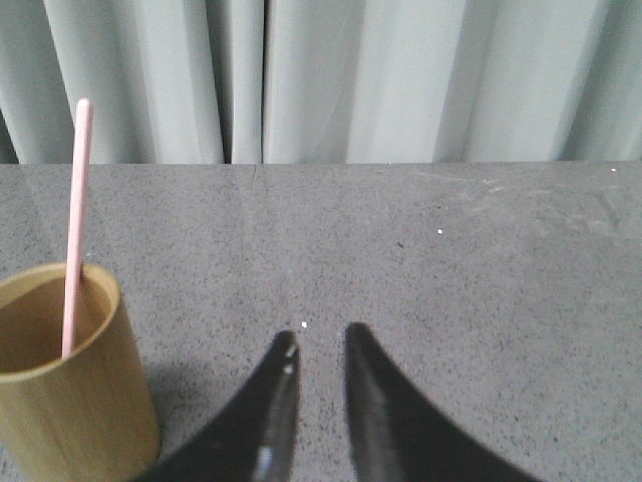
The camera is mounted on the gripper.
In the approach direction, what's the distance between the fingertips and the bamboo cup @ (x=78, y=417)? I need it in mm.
100
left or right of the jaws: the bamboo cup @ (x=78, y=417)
left
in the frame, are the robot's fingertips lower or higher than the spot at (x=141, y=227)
lower
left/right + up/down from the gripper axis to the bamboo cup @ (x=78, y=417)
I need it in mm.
122 left / 103 down
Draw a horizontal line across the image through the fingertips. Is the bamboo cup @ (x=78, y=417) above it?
no
